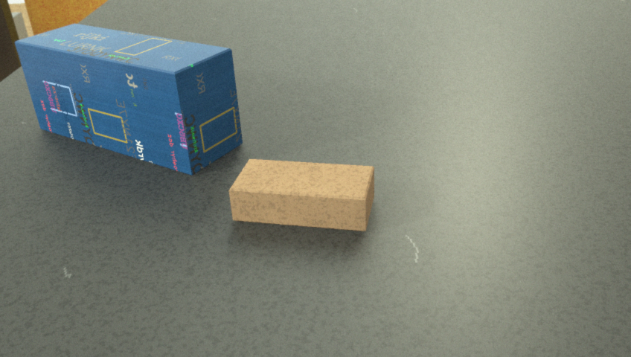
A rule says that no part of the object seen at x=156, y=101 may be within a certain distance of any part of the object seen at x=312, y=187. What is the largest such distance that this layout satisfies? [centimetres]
3.5 centimeters
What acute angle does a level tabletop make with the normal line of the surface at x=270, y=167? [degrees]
90°
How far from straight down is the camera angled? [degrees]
61°
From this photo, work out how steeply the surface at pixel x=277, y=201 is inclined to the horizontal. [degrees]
90°
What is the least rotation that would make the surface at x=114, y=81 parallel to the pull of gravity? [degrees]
0°
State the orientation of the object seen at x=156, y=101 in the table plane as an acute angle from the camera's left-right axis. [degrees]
33°
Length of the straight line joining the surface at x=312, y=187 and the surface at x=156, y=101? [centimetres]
9.3 centimeters
